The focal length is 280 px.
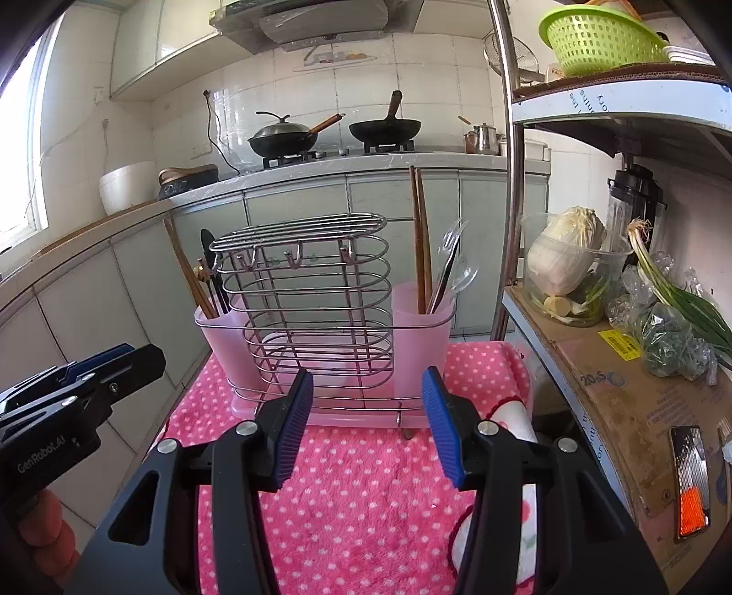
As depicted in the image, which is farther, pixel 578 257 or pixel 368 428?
pixel 578 257

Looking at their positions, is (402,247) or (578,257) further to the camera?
(402,247)

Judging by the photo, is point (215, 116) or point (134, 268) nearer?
point (134, 268)

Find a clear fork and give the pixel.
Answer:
[447, 245]

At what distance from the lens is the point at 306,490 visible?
9.78 inches

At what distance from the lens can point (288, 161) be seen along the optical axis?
1.11 metres

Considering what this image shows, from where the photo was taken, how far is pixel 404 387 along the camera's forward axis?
27.9 centimetres

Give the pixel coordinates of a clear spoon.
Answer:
(465,275)

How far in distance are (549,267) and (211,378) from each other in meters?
0.58

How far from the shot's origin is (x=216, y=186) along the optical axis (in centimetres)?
90.0

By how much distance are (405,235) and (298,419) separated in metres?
0.96

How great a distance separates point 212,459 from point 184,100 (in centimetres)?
198.9

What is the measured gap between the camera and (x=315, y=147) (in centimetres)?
132.6

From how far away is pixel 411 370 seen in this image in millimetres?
264

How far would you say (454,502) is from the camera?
220 mm

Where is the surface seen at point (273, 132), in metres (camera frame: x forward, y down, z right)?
(1.003, -0.727, -0.401)

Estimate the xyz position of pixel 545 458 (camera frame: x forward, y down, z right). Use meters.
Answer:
(0.064, 0.048, 0.055)

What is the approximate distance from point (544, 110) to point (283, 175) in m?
0.83

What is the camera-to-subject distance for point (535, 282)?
44.3 cm
